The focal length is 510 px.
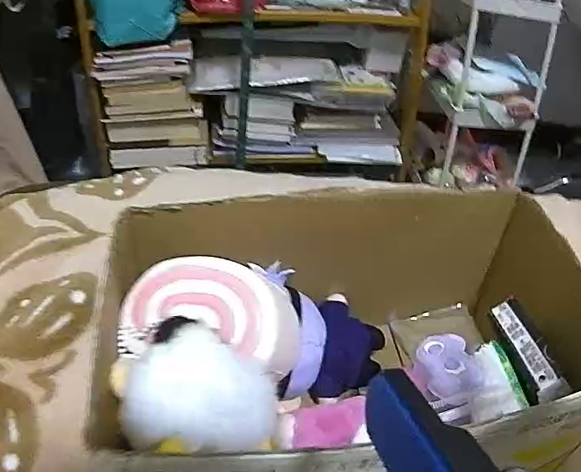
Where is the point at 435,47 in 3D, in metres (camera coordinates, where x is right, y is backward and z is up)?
(0.314, -0.987, 0.380)

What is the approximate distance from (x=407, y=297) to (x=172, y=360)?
201 millimetres

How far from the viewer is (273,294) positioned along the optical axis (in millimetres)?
228

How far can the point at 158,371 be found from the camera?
0.569 ft

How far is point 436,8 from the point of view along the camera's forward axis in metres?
0.957

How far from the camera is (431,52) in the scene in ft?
3.285

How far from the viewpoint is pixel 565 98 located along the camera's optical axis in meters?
1.383

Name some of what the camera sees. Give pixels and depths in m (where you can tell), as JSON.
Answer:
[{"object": "pink roll", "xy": [212, 311]}, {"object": "white plush", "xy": [195, 399], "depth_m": 0.171}]

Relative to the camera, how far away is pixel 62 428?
279 millimetres

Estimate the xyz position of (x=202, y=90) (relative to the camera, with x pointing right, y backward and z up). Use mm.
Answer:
(-170, -1001, 294)

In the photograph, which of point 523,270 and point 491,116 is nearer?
point 523,270

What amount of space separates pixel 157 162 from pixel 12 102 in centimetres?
33.8

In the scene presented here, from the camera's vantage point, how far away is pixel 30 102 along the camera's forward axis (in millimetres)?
947

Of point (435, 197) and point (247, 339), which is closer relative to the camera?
point (247, 339)

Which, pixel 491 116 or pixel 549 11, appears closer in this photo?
pixel 549 11

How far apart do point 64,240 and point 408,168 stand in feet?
3.052

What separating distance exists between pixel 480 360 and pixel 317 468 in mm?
119

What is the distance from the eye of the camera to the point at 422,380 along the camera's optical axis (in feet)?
0.785
